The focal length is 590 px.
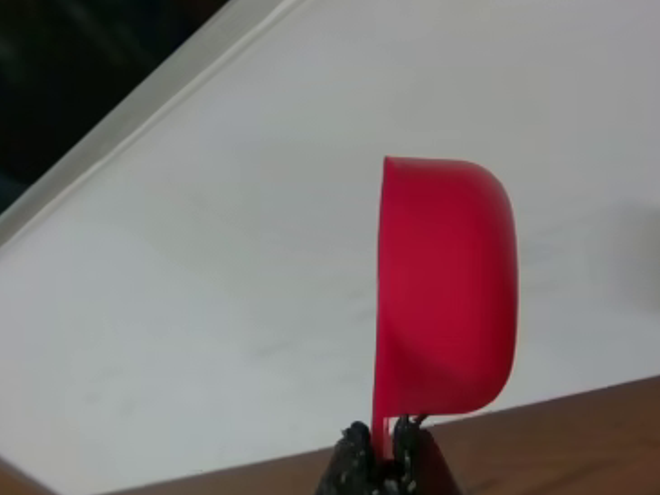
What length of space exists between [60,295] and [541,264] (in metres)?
0.454

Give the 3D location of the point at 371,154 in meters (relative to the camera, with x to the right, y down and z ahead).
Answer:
(0.027, -0.059, 0.376)

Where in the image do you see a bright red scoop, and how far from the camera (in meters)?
[443, 289], 0.096 meters

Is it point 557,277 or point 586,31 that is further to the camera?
point 557,277

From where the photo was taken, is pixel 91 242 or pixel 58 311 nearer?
pixel 91 242

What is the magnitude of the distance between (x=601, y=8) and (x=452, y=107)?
91 mm

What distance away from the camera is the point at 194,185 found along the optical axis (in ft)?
1.445

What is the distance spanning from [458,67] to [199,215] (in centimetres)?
22.9

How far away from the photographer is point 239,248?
0.468 meters

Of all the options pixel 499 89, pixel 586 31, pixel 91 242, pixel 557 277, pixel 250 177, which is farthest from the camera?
pixel 91 242

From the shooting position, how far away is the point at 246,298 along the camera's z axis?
0.503 meters

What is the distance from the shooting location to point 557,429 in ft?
1.444

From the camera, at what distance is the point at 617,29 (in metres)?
0.287

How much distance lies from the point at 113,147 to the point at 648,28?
35.8 cm

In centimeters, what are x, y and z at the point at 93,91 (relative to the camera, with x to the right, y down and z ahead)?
(-45.5, -30.2, 118.0)

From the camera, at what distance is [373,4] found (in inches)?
12.51

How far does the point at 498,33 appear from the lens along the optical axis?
1.004 feet

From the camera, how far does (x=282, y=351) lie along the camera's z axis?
0.535m
